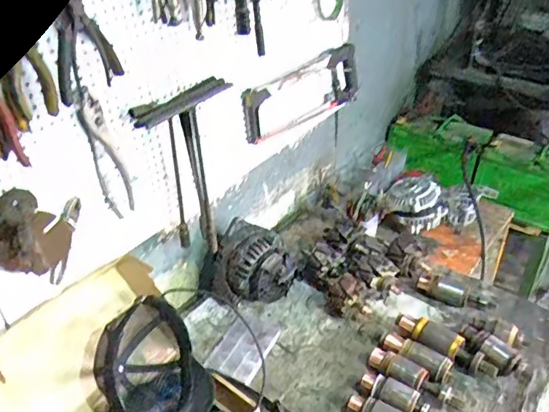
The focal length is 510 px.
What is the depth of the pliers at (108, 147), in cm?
82.4
